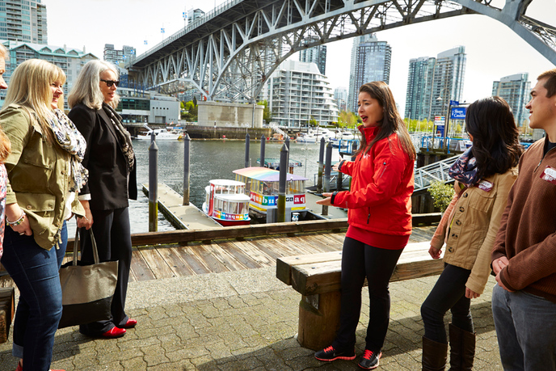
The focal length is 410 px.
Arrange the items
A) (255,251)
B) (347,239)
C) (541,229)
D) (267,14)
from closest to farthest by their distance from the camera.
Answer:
(541,229) < (347,239) < (255,251) < (267,14)

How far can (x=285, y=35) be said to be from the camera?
1442 inches

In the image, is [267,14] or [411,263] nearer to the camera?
[411,263]

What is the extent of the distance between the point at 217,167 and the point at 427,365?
28.6 meters

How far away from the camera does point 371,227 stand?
7.85 feet

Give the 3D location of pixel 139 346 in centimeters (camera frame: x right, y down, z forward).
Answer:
(-89, 103, 263)

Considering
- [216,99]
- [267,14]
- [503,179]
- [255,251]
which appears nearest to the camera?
[503,179]

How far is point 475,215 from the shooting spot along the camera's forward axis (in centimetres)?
212

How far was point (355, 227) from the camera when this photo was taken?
8.17ft

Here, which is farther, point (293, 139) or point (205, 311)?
point (293, 139)

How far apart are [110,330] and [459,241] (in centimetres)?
224

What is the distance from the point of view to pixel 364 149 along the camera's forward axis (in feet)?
8.40

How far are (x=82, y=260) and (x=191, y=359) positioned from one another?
0.93 metres

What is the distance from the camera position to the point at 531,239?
61.4 inches

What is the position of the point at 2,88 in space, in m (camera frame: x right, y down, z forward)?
(-1.01, -0.36, 1.48)

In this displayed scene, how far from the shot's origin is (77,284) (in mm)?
2284

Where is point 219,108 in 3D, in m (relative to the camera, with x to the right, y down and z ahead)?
(-7.52, -9.83, 52.67)

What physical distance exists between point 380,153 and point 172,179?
23.1 metres

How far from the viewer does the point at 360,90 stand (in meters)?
2.53

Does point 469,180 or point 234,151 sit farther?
point 234,151

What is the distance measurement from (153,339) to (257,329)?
28.2 inches

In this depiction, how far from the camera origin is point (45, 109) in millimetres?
1986

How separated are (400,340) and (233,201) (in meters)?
9.17
